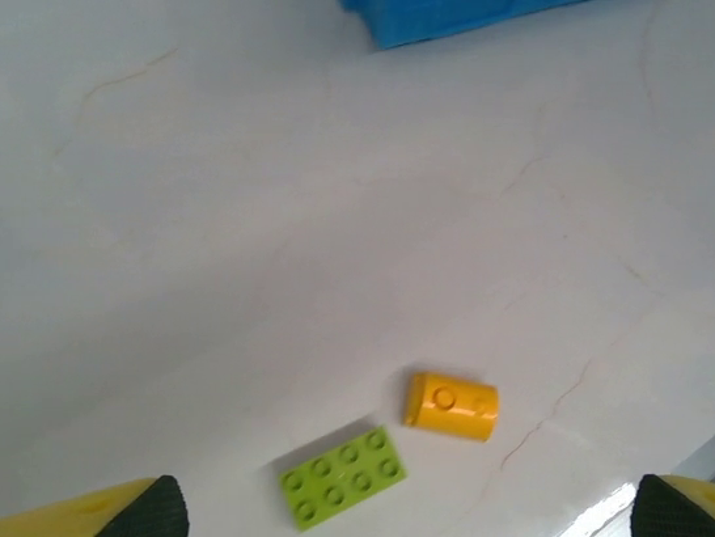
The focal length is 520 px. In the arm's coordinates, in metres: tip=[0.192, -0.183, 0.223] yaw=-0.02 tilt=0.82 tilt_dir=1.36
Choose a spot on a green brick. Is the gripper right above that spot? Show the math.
Green brick: pixel (343, 474)
Spot straight below the gripper: (338, 501)
Gap right in the picture ≈ 0.003 m
Gap up in the picture ≈ 0.014 m
Picture right, in the arm's axes = (cos(yaw), sin(yaw)) = (cos(-0.02), sin(-0.02)) = (1.000, -0.020)
Picture up, in the arm's axes = (-sin(yaw), cos(yaw)) = (0.020, 1.000)
Move = gap right × picture right + gap up × picture up = 0.003 × (1.000, -0.020) + 0.014 × (0.020, 1.000) = (0.003, 0.014) m
Target = tip + move = (0.192, -0.183) + (0.003, 0.014) = (0.195, -0.169) m
Length of the move = √(0.003² + 0.014²) = 0.014 m
Lined up (within 0.02 m)? 0.014 < 0.02, so yes
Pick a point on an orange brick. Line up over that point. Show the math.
Orange brick: pixel (452, 406)
Spot straight below the gripper: (338, 501)
Gap right in the picture ≈ 0.061 m
Gap up in the picture ≈ 0.049 m
Picture right, in the arm's axes = (cos(yaw), sin(yaw)) = (cos(-0.02), sin(-0.02)) = (1.000, -0.020)
Picture up, in the arm's axes = (-sin(yaw), cos(yaw)) = (0.020, 1.000)
Move = gap right × picture right + gap up × picture up = 0.061 × (1.000, -0.020) + 0.049 × (0.020, 1.000) = (0.062, 0.048) m
Target = tip + move = (0.192, -0.183) + (0.062, 0.048) = (0.254, -0.135) m
Length of the move = √(0.062² + 0.048²) = 0.078 m
Lined up to begin with (within 0.02 m)? 0.078 ≥ 0.02, so no
